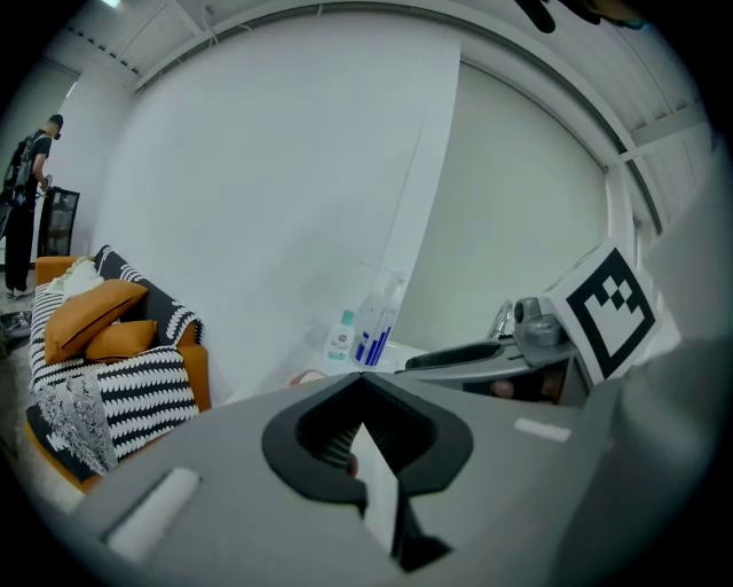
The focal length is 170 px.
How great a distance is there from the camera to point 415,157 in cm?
44.2

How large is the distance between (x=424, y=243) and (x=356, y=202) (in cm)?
31.2

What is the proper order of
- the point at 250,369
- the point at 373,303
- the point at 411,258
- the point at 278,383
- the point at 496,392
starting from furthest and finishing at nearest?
the point at 250,369 > the point at 411,258 > the point at 373,303 > the point at 278,383 > the point at 496,392

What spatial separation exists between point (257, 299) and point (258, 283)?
5.2cm

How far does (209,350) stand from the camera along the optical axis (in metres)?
0.534

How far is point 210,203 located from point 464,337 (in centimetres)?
113.8

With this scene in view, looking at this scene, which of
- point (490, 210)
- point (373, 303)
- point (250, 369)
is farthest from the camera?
point (490, 210)

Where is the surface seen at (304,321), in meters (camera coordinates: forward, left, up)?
(0.497, 0.173, -0.096)

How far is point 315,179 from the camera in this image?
1.513 feet

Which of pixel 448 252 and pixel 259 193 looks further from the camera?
pixel 448 252

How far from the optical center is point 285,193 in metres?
0.468

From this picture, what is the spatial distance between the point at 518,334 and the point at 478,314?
0.634m

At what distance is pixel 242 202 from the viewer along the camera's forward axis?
18.78 inches

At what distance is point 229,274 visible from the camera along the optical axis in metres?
0.499

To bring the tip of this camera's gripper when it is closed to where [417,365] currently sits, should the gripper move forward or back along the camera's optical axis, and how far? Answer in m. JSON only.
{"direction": "forward", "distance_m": 0.054}

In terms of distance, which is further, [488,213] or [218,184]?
[488,213]

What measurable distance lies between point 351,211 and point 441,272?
40.8cm

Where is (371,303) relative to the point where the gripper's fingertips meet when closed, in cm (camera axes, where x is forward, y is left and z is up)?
(33.1, -1.7, 1.8)

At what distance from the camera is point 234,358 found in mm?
528

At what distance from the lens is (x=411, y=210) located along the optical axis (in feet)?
1.501

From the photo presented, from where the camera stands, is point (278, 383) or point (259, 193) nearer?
point (278, 383)

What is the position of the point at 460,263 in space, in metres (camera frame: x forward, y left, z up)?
(0.626, -0.393, 0.105)

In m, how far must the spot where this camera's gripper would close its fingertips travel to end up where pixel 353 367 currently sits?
0.314

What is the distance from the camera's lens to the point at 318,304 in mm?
491

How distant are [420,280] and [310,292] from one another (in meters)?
0.403

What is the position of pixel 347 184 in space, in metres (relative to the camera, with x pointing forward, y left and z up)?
(0.458, 0.041, 0.309)

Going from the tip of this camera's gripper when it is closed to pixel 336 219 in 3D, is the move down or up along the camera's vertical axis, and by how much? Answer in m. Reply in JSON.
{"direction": "up", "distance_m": 0.253}
